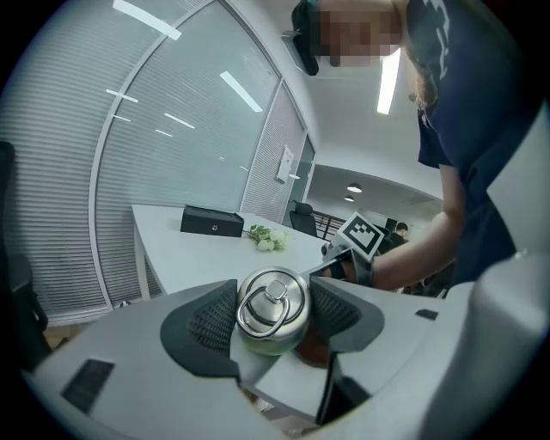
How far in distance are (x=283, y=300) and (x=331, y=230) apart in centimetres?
313.2

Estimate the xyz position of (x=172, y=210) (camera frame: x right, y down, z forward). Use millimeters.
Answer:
(-580, -40, 626)

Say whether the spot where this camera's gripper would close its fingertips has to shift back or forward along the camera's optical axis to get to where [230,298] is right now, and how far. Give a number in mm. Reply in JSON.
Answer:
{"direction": "back", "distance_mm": 35}

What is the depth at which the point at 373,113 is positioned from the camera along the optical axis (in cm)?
192.1

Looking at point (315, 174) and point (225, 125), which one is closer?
point (225, 125)

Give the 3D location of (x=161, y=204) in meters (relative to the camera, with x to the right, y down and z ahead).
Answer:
(-0.673, -0.073, 0.633)

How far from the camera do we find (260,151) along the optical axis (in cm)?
125.0

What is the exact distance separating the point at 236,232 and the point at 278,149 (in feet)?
4.376

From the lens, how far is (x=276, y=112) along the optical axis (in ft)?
4.039

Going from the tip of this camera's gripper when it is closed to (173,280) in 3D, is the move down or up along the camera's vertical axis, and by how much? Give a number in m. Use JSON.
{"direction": "down", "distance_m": 0.070}

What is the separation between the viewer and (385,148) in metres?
2.198

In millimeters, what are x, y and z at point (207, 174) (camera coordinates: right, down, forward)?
(-482, -305, 850)

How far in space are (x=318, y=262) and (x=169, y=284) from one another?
500mm

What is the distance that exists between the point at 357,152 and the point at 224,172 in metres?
2.986

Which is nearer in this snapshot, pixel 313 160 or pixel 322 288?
pixel 322 288

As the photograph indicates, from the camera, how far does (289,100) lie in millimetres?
1350

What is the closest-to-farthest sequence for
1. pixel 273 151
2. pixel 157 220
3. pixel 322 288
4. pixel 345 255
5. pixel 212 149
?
pixel 322 288
pixel 345 255
pixel 157 220
pixel 212 149
pixel 273 151

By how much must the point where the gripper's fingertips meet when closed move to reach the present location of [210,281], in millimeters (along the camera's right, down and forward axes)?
(-143, 83, 133)

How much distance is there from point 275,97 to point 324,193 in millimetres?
2701

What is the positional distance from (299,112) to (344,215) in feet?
8.583

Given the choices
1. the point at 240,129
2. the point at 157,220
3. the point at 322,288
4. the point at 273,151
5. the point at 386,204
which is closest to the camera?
the point at 322,288

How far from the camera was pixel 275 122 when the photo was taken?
4.204 feet

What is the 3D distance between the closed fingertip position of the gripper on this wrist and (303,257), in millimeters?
451

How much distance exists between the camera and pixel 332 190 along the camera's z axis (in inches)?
129.00

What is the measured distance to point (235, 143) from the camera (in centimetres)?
95.5

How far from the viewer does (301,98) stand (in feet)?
5.059
